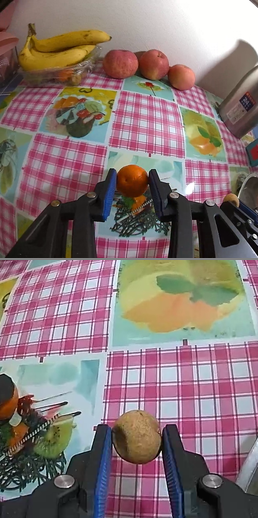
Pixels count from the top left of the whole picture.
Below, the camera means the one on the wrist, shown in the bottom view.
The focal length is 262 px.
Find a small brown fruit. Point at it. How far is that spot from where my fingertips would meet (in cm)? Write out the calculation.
Where the fingertips would meet: at (136, 437), depth: about 12.9 cm
Small brown fruit: at (137, 437), depth: about 11.2 cm
Forward = object depth - fingertip depth = 11.2 - 12.9 = -1.7 cm
Right of the fingertips: about 0.1 cm
Down from the fingertips: about -0.5 cm
Total distance = sqrt(forward^2 + right^2 + down^2) = sqrt((-1.7)^2 + 0.1^2 + (-0.5)^2) = 1.8 cm
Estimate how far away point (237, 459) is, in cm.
15.2
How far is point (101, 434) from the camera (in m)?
0.111
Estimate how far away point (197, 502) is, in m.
0.075
